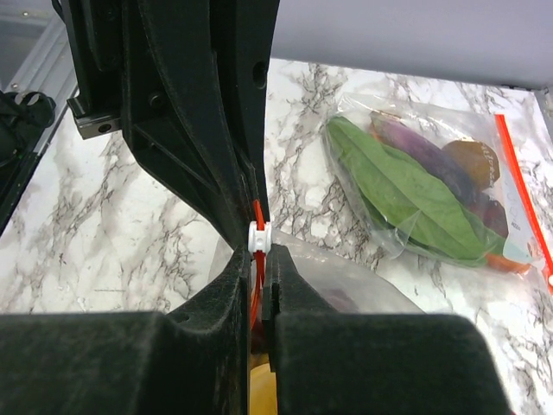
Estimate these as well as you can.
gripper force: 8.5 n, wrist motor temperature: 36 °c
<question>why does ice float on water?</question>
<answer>ice is less dense than liquid water, so it floats.</answer>
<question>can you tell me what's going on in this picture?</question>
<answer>a black robot gripper is at work over a white marbled surface, with clear plastic bags of colorful items beneath and beside it.</answer>
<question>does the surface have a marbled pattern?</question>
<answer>yes, it has a marbled pattern.</answer>
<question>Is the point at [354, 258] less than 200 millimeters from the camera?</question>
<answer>no</answer>
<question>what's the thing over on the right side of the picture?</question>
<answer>it's a clear plastic bag with colorful produce-like items in it.</answer>
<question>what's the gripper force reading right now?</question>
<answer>8.5 n</answer>
